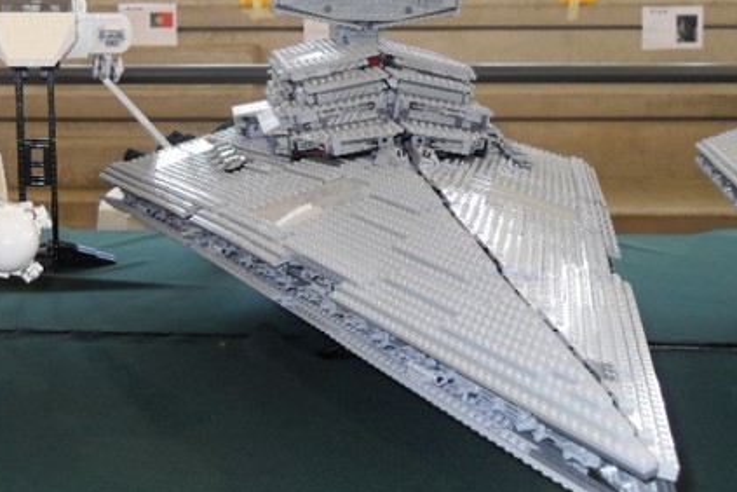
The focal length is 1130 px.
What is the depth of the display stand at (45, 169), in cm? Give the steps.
Endpoints: (16, 69), (79, 272)
Physical size ≈ 26.7 cm
Size in pixels = √((79 − 16)² + (272 − 69)²) = 213 px
Distance from the camera = focal length × physical size ÷ size in pixels = 1130 × 26.7 ÷ 213 = 141.6 cm
